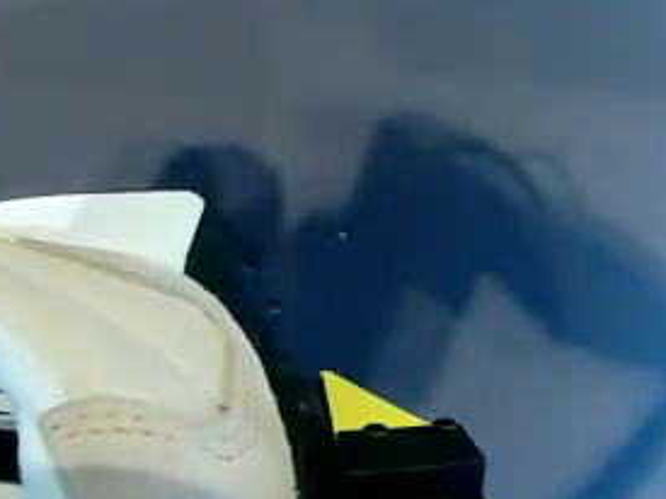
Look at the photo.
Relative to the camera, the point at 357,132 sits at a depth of 29.4 centimeters.
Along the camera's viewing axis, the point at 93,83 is 24.2 centimeters out.
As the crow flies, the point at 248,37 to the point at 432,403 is 25.9 centimeters.
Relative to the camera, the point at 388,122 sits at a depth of 30.0 centimeters.
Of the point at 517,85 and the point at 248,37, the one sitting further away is the point at 517,85.
